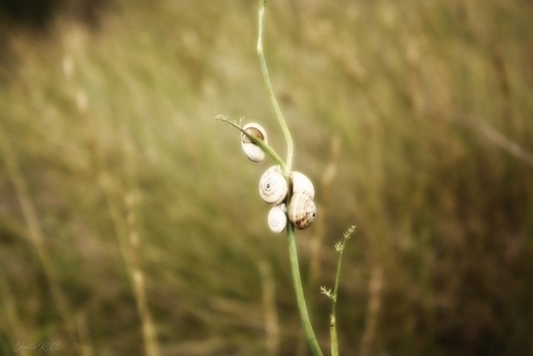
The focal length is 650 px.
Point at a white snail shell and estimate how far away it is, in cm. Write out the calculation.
Position in the image: (302, 209)
Edges: (301, 229), (302, 190)
Apparent size = sqrt((302 - 301)^2 + (229 - 190)^2) = 39 px
True size ≈ 1.4 cm
Distance from the camera = focal length * true size / apparent size = 650 * 1.4 / 39 = 23.3 cm
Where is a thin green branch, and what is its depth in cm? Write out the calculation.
Position in the image: (256, 141)
Edges: (218, 115), (286, 165)
Apparent size = sqrt((286 - 218)^2 + (165 - 115)^2) = 84 px
True size ≈ 2.9 cm
Distance from the camera = focal length * true size / apparent size = 650 * 2.9 / 84 = 22.4 cm
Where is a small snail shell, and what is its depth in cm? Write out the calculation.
Position in the image: (250, 144)
Edges: (252, 122), (255, 161)
Apparent size = sqrt((255 - 252)^2 + (161 - 122)^2) = 39 px
True size ≈ 1.4 cm
Distance from the camera = focal length * true size / apparent size = 650 * 1.4 / 39 = 23.3 cm
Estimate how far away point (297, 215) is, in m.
0.237
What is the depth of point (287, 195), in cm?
23.9
